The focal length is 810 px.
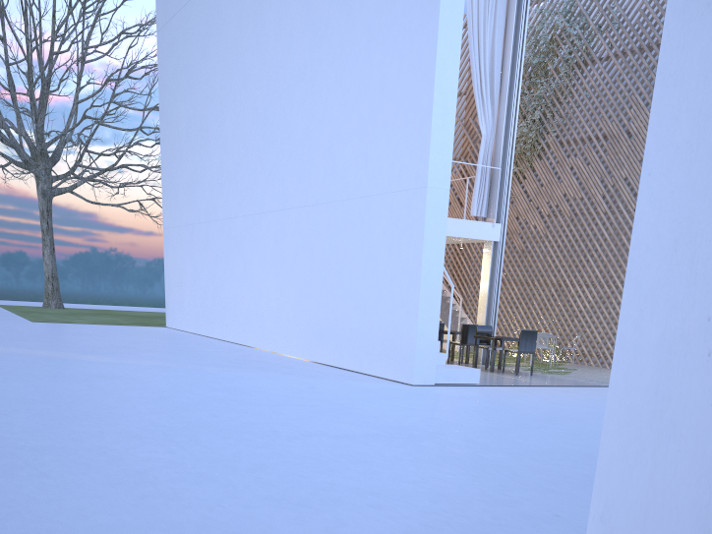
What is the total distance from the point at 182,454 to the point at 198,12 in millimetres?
9104

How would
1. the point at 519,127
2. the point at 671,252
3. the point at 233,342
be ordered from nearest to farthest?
the point at 671,252 → the point at 233,342 → the point at 519,127

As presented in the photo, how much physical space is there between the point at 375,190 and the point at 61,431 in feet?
13.3

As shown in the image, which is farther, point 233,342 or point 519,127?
point 519,127

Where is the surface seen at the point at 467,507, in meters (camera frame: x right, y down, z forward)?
(0.36, 0.74, 2.56)

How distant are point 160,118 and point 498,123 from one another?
589 cm

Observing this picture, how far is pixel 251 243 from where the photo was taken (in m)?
9.78

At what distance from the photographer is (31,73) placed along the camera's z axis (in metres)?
16.8

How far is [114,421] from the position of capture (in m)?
3.94

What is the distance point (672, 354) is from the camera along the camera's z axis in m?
1.63

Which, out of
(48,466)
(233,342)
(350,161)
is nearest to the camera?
(48,466)

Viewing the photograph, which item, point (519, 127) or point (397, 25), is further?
point (519, 127)

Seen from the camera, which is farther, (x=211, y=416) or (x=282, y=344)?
(x=282, y=344)

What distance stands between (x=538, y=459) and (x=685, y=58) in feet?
6.98

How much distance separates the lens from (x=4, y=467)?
9.23 ft

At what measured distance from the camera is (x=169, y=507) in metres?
2.37

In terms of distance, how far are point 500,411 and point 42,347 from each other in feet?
15.8

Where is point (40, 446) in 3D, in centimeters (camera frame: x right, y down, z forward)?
(-125, 67, 322)

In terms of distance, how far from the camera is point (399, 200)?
22.3 ft

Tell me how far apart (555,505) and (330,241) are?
5.40 metres

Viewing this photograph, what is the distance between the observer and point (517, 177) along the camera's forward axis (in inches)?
450

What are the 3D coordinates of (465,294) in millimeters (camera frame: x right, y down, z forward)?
(1532, 371, 12038)

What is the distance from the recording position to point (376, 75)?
727cm
